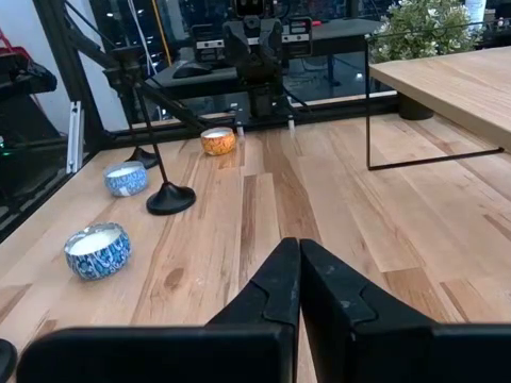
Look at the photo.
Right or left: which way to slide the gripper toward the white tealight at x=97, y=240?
left
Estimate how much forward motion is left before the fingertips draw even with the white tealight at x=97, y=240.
22.0 cm
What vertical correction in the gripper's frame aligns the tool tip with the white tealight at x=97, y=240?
11.8 cm down
